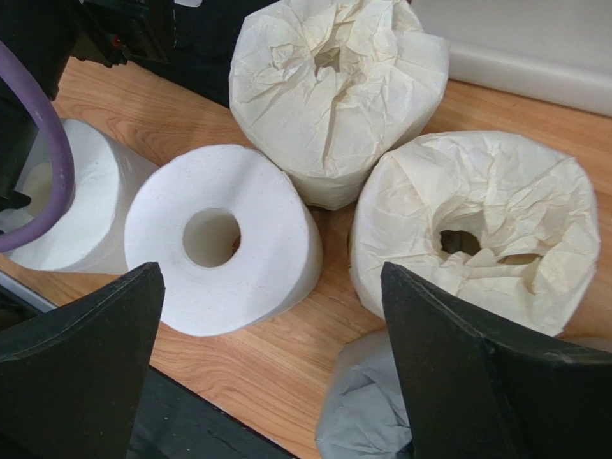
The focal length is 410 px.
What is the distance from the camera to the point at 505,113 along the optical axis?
322 millimetres

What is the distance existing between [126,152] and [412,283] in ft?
0.721

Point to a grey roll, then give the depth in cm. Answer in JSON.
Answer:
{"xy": [363, 411], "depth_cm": 19.7}

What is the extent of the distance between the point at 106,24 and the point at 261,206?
0.147 meters

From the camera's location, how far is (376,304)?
8.38 inches

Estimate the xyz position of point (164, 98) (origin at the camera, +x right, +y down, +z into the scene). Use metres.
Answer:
(-0.126, -0.116, 0.354)

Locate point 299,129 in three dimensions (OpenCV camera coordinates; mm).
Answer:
(-4, -52, 214)

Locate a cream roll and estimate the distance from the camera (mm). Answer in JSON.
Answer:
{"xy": [473, 224], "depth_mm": 220}

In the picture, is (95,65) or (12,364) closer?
(12,364)

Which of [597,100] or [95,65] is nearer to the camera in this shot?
[597,100]

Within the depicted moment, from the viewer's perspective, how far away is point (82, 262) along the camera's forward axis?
9.49 inches

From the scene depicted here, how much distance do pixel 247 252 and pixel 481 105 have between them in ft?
0.731

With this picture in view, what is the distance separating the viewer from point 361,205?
0.695 ft

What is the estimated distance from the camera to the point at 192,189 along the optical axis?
9.17 inches

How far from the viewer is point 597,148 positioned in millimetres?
312

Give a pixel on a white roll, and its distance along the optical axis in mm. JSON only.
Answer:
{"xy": [219, 240], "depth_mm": 270}

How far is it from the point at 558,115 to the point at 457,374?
29.9 centimetres

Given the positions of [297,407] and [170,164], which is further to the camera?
[297,407]

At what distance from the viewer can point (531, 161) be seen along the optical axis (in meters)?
0.203

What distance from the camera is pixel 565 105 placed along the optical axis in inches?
12.47
